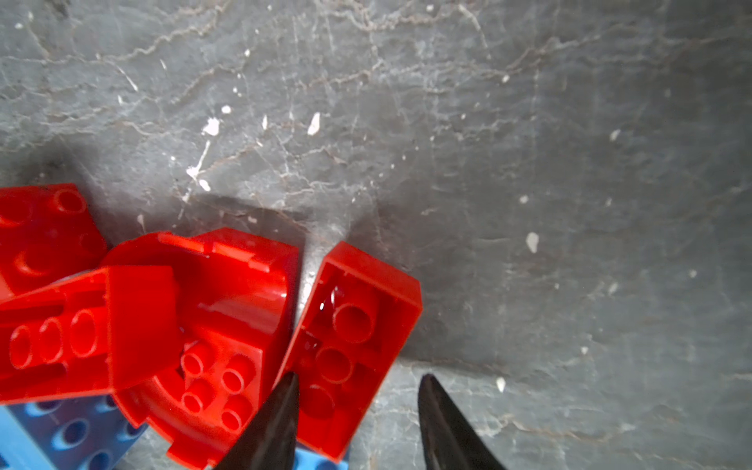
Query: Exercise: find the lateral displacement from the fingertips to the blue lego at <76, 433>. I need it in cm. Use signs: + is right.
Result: -11.7
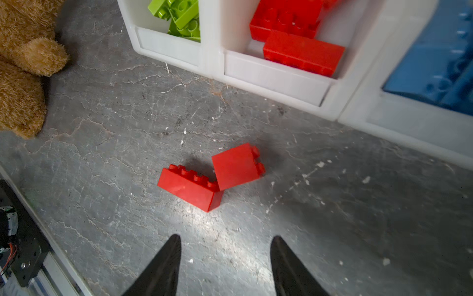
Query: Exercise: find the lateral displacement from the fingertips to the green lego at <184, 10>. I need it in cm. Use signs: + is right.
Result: -4.9
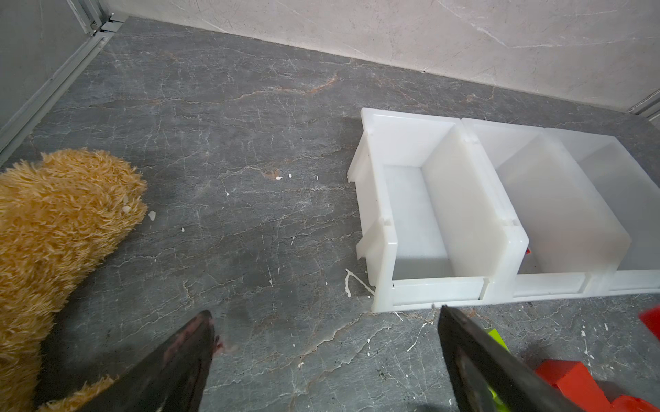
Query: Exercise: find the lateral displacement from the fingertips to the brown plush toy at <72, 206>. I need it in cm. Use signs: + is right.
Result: -16.1
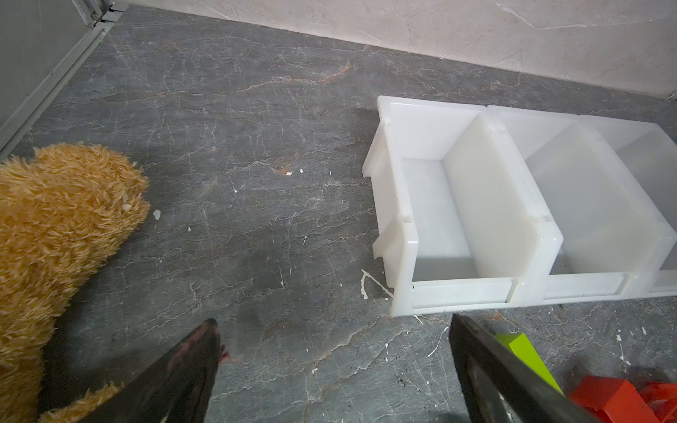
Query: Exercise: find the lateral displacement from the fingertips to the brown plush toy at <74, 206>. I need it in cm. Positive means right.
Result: -15.6
